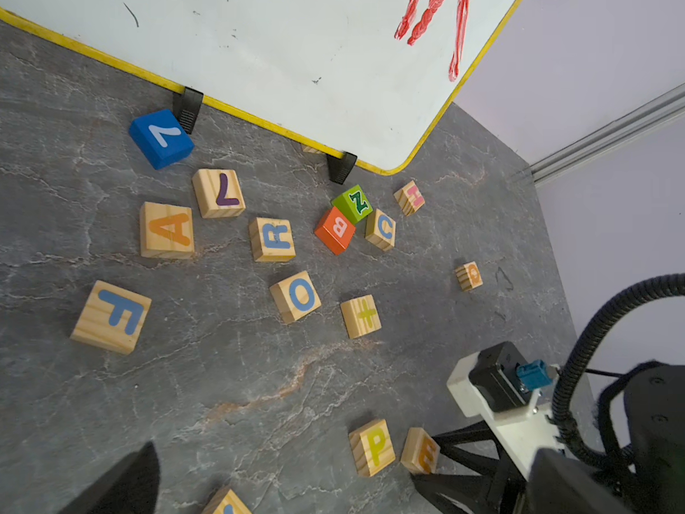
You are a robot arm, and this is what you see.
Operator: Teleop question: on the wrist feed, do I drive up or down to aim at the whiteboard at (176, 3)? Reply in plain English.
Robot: Up.
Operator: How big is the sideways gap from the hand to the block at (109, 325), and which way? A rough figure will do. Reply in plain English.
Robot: Maybe 5 in left.
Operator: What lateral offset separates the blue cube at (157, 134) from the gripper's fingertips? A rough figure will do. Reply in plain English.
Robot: 5 in left.
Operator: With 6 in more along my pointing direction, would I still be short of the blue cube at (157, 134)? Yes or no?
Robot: yes
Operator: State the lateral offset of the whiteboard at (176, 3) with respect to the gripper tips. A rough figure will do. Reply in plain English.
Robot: Something like 4 in left.
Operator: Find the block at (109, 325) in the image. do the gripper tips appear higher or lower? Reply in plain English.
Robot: The gripper tips are lower in the image.
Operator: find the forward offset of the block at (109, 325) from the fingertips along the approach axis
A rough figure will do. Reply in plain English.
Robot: Close to 4 in.
